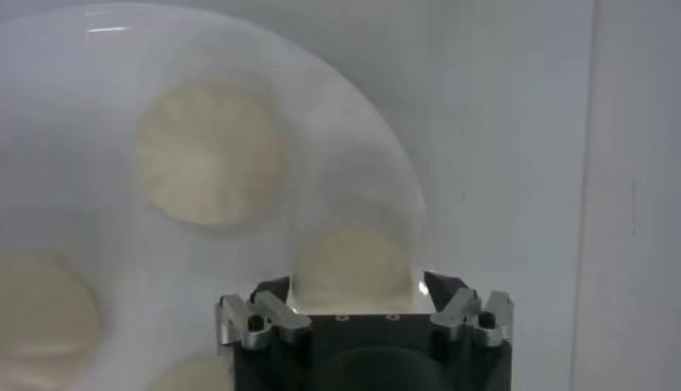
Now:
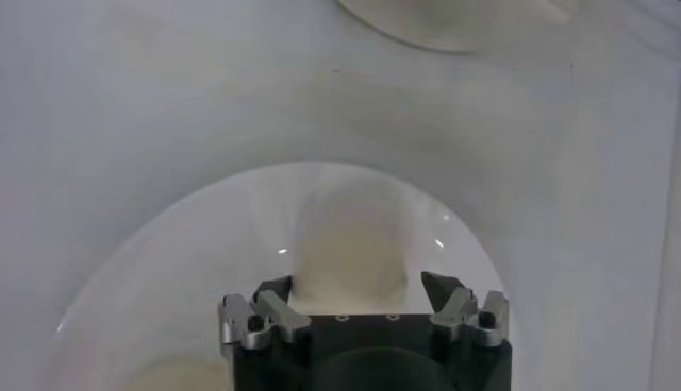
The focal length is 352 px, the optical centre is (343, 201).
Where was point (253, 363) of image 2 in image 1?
on the gripper
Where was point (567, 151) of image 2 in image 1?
[476, 19]
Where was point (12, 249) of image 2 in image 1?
out of view
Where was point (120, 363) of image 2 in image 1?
out of view
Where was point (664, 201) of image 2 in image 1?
[583, 77]
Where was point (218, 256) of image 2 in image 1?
[39, 125]
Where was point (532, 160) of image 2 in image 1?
[436, 28]
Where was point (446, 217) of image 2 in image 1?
[327, 74]
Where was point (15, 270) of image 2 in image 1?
out of view
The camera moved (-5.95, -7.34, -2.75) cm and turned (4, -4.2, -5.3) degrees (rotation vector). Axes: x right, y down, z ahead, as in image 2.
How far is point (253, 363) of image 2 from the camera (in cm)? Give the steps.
Same point in image 1: it moves with the camera, so can't triangulate
Estimated depth ≈ 13.6 cm
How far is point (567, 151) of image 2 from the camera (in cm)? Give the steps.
Same point in image 1: (476, 19)
Lens distortion: small
Without the rotation = (476, 19) rotated by (-4, 4.2, 5.3) degrees = (517, 58)
Disparity in y = 58 - 151 = -93 px
Pixels from centre = 58 - 201 = -143 px
Depth = (focal length · move down - pixels from centre · move ahead) / disparity = (352 · (-7.34) - (-143) · (-2.75)) / (-93) = (-2583.68 - 393.25) / (-93) = -2976.93 / (-93) = 32.0 cm
